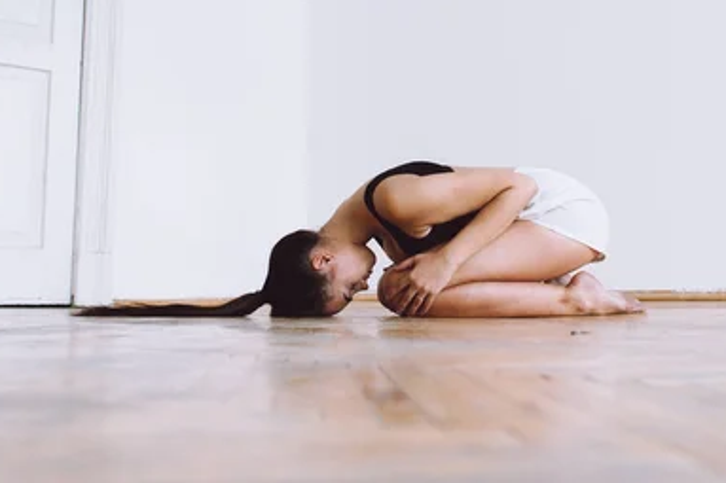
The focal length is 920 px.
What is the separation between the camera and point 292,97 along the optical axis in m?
3.97

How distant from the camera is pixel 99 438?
0.34m

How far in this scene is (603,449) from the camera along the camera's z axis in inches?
11.6

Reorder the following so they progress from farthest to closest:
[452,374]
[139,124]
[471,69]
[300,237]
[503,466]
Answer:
[471,69]
[139,124]
[300,237]
[452,374]
[503,466]

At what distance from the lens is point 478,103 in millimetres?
3980

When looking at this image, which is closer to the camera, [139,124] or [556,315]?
[556,315]

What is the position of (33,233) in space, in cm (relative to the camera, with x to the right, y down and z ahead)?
(-106, -3, 299)

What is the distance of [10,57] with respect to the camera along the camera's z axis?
2948 mm

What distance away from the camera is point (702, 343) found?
98 centimetres

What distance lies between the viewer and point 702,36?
390 centimetres

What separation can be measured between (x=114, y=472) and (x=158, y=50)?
332 cm

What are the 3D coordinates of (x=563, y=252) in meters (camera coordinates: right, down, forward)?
(0.46, 0.03, 2.08)

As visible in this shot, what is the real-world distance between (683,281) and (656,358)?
3274mm

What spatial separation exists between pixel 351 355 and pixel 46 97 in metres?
2.50

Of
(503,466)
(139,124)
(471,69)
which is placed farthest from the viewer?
(471,69)

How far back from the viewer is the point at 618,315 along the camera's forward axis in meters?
2.02

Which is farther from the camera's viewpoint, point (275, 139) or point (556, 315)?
point (275, 139)

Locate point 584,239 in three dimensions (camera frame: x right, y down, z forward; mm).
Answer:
(511, -5, 2098)

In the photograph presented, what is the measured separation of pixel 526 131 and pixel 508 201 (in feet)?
6.95

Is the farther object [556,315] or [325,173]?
[325,173]

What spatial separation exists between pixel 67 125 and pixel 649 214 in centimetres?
237

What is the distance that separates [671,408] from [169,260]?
3.16 metres

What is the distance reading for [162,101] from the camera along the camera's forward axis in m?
3.44
